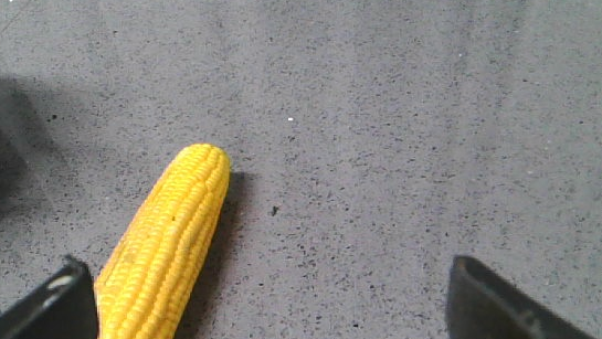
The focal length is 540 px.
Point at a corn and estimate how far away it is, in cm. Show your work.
Position in the image: (146, 282)
Endpoints: (118, 247), (195, 279)
Apparent span = √((195 - 118)² + (279 - 247)²) = 83 px
Physical span ≈ 4.6 cm
Depth = focal length × physical span / apparent span = 540 × 4.6 / 83 = 29.9 cm
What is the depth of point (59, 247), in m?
0.36
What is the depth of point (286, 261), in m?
0.33
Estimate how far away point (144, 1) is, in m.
0.61
